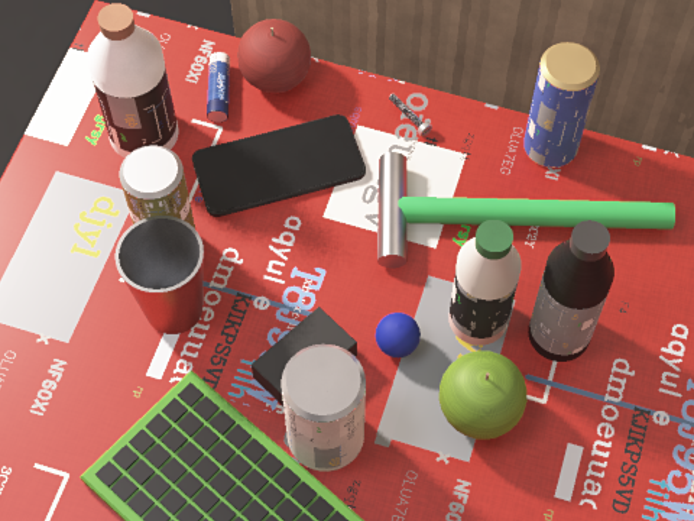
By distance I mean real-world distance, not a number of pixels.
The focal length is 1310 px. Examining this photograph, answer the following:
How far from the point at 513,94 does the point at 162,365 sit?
2.783ft

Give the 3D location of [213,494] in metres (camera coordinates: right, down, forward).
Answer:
(-0.110, 0.193, 1.086)

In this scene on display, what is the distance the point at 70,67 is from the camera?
131.4 centimetres

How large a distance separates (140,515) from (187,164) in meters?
0.351

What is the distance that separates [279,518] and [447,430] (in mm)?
164

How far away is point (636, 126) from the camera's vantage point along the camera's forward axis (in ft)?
5.932

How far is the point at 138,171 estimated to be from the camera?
1.097m

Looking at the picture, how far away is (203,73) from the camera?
131.0cm

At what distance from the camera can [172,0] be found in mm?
2390

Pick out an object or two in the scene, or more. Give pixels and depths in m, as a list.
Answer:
- can (561, 103): 1.160 m
- cup (161, 265): 1.166 m
- hammer (483, 209): 1.206 m
- battery (219, 87): 1.276 m

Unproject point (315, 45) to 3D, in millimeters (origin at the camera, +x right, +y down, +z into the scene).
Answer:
(-45, -309, 1884)

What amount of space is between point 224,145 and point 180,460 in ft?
1.050

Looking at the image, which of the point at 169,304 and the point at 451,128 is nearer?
the point at 169,304

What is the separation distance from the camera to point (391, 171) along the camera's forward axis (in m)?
1.224

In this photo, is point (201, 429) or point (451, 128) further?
point (451, 128)

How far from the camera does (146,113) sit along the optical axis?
3.923 feet

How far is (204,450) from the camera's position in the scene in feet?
3.633
